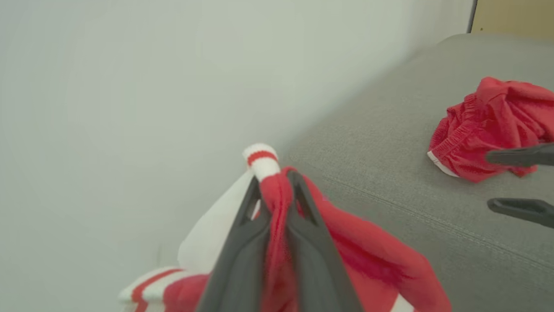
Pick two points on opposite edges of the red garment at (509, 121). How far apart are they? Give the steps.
Real size ≈ 15.3 cm
Endpoints: (454, 173), (545, 89)
Apparent size = √((545 − 454)² + (173 − 89)²) = 124 px
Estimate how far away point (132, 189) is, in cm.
44.0
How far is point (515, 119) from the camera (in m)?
0.347
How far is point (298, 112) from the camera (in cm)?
68.7
